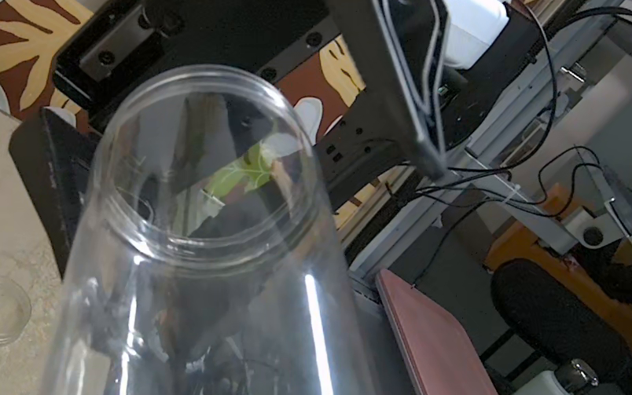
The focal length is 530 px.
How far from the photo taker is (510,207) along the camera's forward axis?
83.2 cm

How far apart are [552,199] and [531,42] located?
456mm

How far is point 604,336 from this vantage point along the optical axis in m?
1.306

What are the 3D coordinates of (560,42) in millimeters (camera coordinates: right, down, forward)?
(300, -187, 739)

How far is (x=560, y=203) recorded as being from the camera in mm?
840

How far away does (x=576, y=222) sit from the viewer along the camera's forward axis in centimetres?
80.8

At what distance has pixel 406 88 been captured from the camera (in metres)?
0.116

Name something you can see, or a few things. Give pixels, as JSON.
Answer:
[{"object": "jar", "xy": [211, 359]}]

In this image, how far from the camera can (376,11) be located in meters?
0.117

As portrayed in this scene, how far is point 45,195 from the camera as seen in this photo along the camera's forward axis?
14.6cm

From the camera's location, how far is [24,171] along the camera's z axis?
6.05 inches

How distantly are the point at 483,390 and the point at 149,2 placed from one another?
924 mm

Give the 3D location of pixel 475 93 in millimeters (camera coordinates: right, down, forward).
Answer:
(123, -80, 458)
